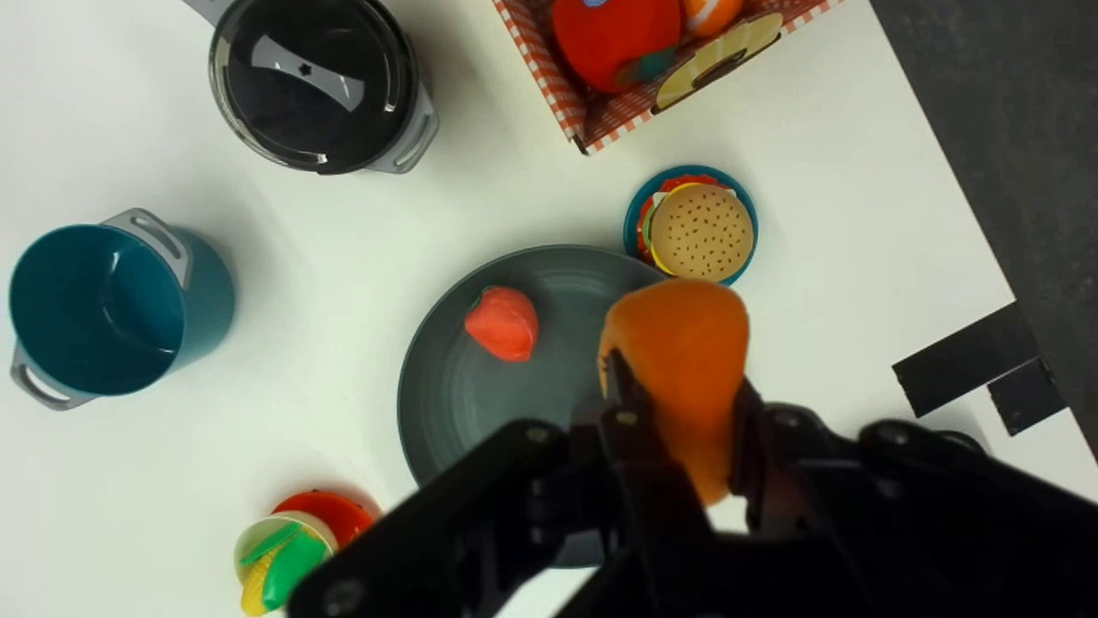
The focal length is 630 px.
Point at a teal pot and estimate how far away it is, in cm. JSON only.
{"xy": [120, 294], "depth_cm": 47.4}
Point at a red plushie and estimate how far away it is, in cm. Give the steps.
Pixel: (501, 320)
Endpoints: (477, 302), (535, 343)
Size in the image = √((535 - 477)² + (343 - 302)²) = 71 px
Actual size ≈ 5.0 cm
Depth = focal length × actual size / size in the image = 630 × 5.0 / 71 = 44.4 cm
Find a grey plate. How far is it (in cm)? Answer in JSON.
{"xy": [467, 391], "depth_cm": 49.3}
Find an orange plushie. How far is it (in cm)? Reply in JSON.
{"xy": [676, 323], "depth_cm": 15.5}
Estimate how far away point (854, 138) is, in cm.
47.1
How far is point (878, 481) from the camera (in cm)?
11.5
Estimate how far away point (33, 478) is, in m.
0.513
